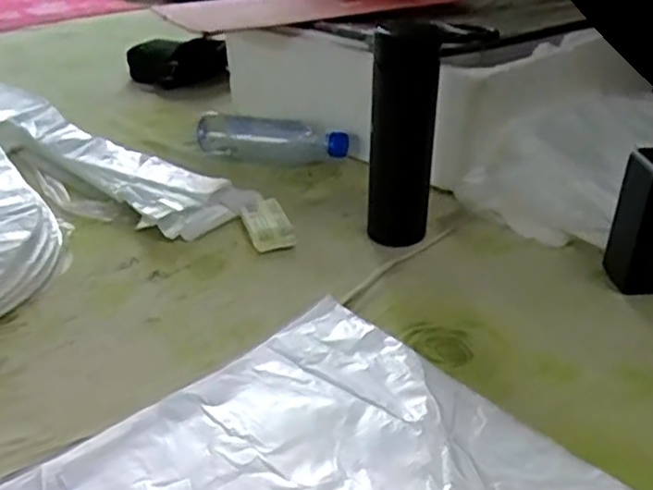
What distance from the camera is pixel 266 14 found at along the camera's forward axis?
107.3cm

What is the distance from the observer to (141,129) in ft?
3.681

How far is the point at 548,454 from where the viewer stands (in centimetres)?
45.3

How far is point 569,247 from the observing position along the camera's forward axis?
0.704 m

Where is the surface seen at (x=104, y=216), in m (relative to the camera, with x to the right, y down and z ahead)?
(-0.262, -0.033, 0.801)

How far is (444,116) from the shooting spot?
28.80 inches

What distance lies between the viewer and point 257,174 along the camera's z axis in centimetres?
86.5

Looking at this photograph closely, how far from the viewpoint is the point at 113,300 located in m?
0.636

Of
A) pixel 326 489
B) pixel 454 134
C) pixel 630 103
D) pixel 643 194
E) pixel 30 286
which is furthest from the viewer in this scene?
pixel 630 103

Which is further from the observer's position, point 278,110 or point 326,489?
point 278,110

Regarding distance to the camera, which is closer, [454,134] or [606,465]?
[606,465]

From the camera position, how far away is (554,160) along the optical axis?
736 millimetres

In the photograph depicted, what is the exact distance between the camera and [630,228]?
0.610 m

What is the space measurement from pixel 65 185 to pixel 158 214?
0.648 ft

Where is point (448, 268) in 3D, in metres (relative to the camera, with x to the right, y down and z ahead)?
(0.121, 0.023, 0.673)

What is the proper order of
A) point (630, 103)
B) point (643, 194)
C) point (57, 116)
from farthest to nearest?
point (57, 116), point (630, 103), point (643, 194)

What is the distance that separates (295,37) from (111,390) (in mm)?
577

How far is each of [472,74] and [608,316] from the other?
0.291 metres

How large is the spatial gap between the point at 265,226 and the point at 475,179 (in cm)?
22.4

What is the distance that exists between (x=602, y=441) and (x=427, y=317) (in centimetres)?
18.5

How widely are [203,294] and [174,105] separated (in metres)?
0.624

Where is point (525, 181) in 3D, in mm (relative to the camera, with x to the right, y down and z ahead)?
(209, -66, 710)

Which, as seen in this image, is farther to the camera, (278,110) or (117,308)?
(278,110)
